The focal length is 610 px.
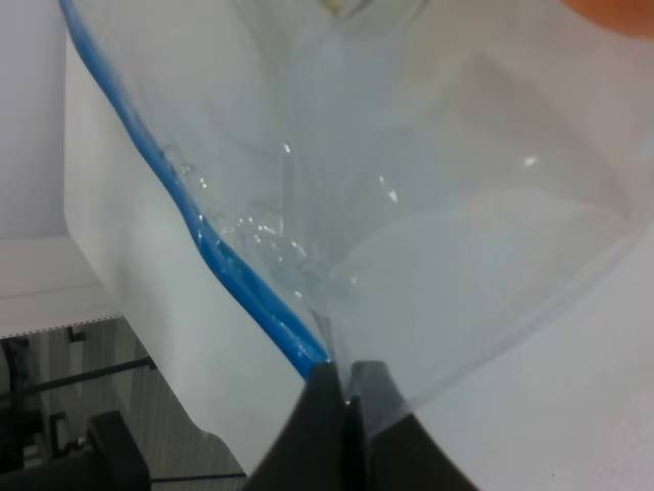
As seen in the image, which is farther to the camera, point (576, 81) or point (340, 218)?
point (340, 218)

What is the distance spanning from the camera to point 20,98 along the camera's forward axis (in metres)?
0.634

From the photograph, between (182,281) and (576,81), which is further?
(182,281)

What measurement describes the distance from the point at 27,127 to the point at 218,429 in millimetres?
402

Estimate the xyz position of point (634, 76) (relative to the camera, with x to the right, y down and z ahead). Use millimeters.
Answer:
(99, -55, 198)

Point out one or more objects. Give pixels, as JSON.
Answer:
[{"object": "blue strip", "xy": [240, 277]}]

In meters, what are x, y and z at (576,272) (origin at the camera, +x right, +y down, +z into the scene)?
(0.090, 0.008, 0.222)

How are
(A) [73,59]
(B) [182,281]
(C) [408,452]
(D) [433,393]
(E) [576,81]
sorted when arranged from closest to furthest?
1. (C) [408,452]
2. (E) [576,81]
3. (D) [433,393]
4. (B) [182,281]
5. (A) [73,59]

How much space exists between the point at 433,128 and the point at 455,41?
0.120 ft

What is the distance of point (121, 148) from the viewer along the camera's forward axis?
55.4 centimetres

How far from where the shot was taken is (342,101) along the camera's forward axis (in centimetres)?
31.3

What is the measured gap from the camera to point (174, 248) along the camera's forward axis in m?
0.487

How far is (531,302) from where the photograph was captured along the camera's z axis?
9.39 inches

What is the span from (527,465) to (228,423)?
0.256 meters

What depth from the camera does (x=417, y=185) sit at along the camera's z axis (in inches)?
11.04

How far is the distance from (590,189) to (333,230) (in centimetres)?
14.0

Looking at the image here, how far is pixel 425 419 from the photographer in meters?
0.288

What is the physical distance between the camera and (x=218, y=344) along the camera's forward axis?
44.5 cm
